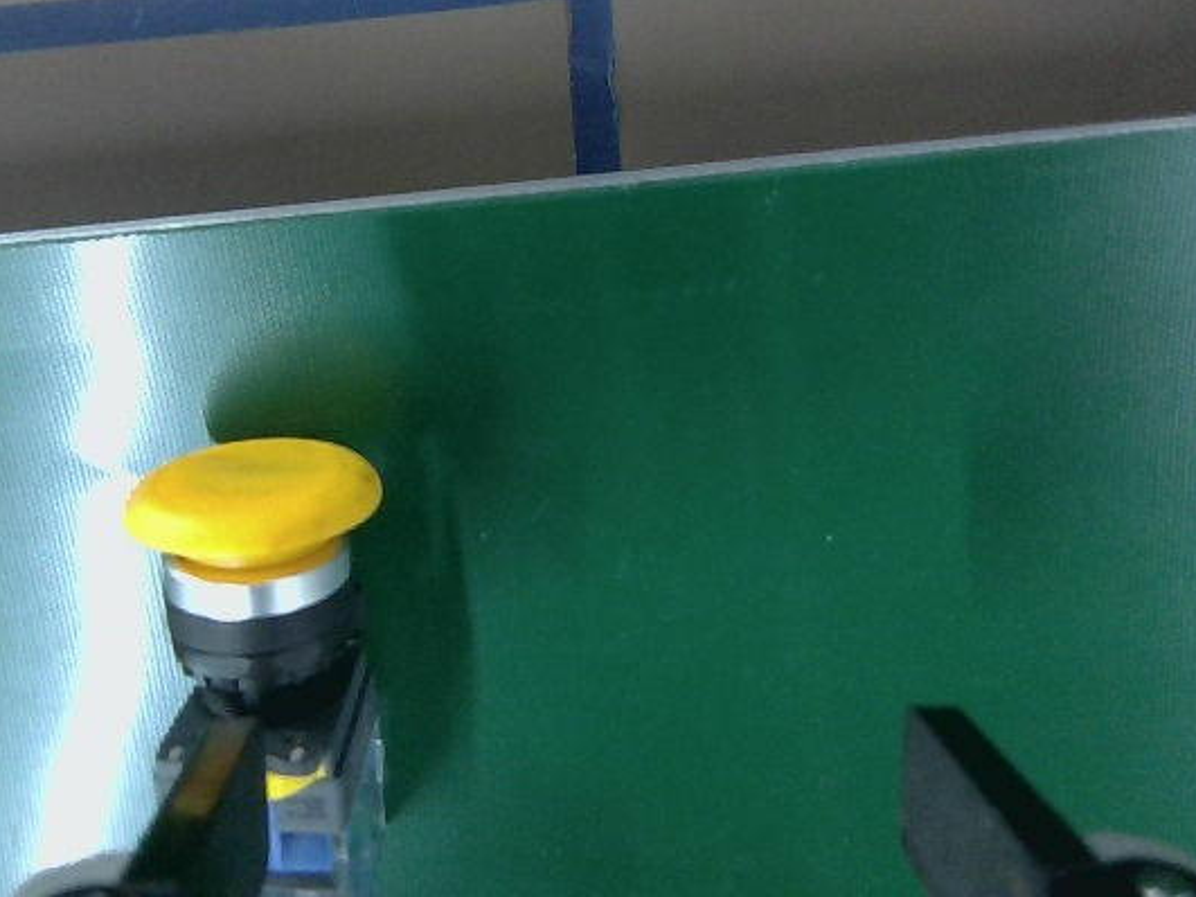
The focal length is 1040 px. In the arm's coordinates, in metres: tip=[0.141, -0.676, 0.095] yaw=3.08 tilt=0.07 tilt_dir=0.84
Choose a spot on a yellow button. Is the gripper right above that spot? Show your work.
Yellow button: at (257, 503)
Spot straight below the gripper: (575, 663)
Gap right in the picture ≈ -0.048 m
Gap up in the picture ≈ 0.037 m
Picture right, in the arm's axes = (cos(yaw), sin(yaw)) = (cos(3.08), sin(3.08)) = (-0.998, 0.062)
Picture up, in the arm's axes = (-sin(yaw), cos(yaw)) = (-0.062, -0.998)
Move = gap right · picture right + gap up · picture up = -0.048 · (-0.998, 0.062) + 0.037 · (-0.062, -0.998) = (0.046, -0.040) m
New position = tip + move = (0.141, -0.676) + (0.046, -0.040) = (0.187, -0.716) m
Length of the move = √(0.046² + (-0.040)²) = 0.061 m
Lined up (within 0.02 m)? 0.061 ≥ 0.02, so no
